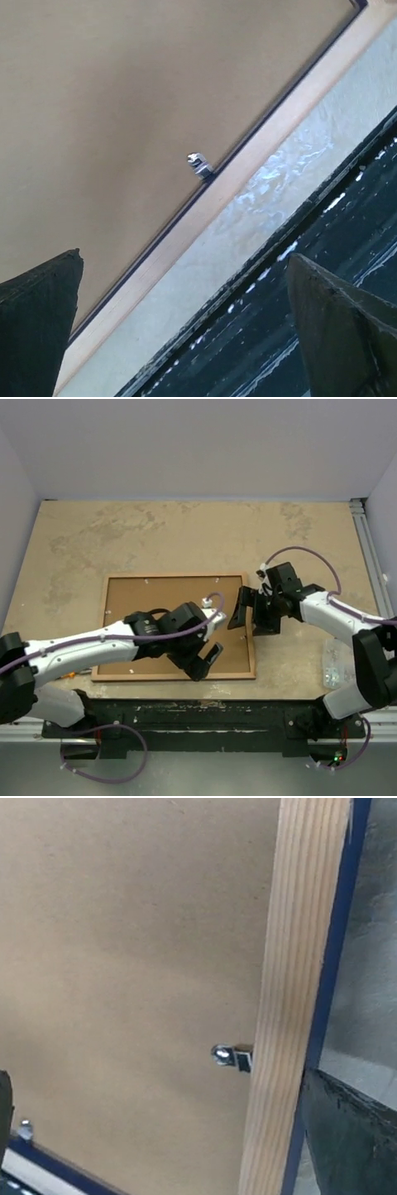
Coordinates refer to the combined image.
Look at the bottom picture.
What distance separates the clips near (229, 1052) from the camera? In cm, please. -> 18.0 centimetres
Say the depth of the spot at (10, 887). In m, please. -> 0.197 metres
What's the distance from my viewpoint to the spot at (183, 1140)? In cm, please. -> 22.0 centimetres
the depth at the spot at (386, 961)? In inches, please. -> 5.5 inches
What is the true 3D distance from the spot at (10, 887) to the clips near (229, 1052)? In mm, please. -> 102 millimetres
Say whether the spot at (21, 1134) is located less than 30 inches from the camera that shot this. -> yes
